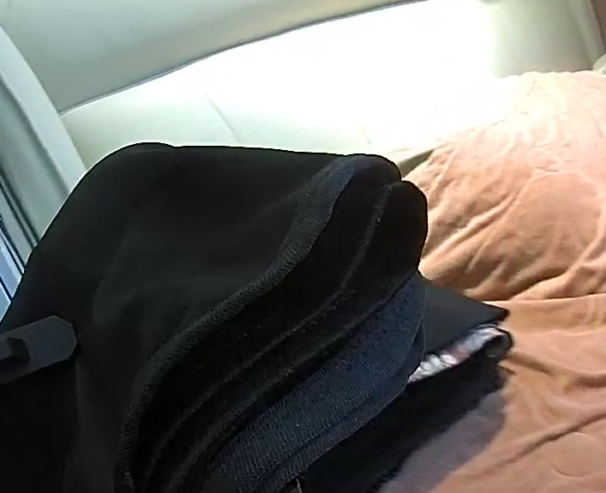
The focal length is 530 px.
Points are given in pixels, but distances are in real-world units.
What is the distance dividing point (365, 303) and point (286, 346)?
1.6cm

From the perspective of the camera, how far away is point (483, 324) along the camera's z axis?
16.51 inches

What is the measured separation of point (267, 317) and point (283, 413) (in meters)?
0.016

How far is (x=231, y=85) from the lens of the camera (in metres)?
0.795

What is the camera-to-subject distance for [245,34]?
0.843 m

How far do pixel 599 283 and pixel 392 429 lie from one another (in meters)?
0.329

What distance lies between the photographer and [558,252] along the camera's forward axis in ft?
1.846

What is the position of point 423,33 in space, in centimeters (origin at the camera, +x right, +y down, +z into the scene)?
(25.6, -43.9, 101.5)

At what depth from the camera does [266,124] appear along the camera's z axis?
0.808m

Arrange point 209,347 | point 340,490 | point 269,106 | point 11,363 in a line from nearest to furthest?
point 209,347
point 11,363
point 340,490
point 269,106

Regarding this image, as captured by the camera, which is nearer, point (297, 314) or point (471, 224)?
point (297, 314)

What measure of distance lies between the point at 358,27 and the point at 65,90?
0.535m

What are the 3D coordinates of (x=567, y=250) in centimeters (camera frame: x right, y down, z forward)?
(30.7, -0.6, 56.3)

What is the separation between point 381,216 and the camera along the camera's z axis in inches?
3.72

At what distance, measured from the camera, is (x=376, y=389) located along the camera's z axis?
0.090 m

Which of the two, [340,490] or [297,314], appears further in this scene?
[340,490]

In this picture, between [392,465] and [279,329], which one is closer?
[279,329]

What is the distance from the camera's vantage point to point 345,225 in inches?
3.59

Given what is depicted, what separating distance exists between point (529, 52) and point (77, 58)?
1.036m

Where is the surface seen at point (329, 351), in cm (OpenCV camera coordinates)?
(0.5, 1.7, 8.7)

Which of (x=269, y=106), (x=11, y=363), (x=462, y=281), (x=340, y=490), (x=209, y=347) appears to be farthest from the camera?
(x=269, y=106)

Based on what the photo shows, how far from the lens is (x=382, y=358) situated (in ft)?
0.301

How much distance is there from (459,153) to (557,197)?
0.142 metres
